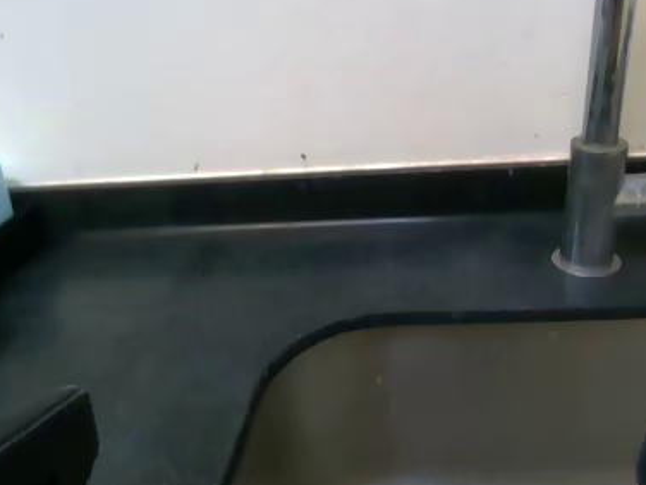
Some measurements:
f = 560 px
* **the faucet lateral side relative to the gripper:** Right
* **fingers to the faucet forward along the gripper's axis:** 28.4 centimeters
